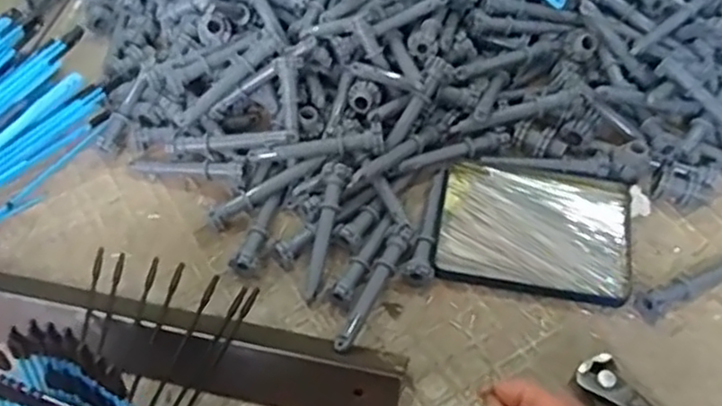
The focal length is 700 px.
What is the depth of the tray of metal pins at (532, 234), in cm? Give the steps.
Edges: (439, 218), (630, 247)
Actual size ~ 13.5 cm
Size in the image = sqrt((630 - 439)**2 + (247 - 218)**2) = 193 px
Distance from the camera = focal length * actual size / size in the image = 700 * 13.5 / 193 = 49.0 cm
